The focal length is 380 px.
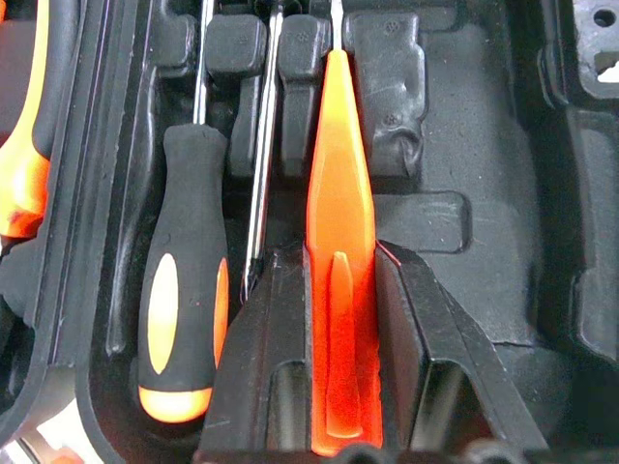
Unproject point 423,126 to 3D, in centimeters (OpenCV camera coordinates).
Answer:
(3.6, -3.4, 11.9)

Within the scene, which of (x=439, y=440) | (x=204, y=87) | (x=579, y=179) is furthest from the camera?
(x=204, y=87)

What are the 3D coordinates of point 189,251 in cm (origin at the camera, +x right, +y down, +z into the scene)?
(-3.2, 0.5, 10.2)

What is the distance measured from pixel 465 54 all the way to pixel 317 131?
61mm

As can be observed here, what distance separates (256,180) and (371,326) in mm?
52

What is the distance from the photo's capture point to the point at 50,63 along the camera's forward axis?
114mm

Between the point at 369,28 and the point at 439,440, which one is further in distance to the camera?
the point at 369,28

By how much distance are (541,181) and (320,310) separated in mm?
76

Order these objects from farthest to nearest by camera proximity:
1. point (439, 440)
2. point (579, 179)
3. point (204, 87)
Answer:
point (204, 87), point (579, 179), point (439, 440)

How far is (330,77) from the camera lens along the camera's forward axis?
100 mm

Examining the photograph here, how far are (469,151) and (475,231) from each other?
25 mm

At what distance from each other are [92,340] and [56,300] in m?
0.015

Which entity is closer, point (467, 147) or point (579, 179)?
point (579, 179)

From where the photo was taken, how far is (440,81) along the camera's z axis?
0.395 ft

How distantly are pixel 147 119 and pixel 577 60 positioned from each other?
0.389 feet

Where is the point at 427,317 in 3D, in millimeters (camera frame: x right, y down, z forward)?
(21, 15, 67)

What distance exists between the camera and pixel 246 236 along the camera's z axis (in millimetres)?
114

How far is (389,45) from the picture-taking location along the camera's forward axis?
107mm

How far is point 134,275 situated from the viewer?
0.108m

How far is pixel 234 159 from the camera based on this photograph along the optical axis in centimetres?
11.1

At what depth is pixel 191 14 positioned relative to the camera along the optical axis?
120 millimetres

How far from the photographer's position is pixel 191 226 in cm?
10.3

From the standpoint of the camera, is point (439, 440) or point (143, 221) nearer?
point (439, 440)
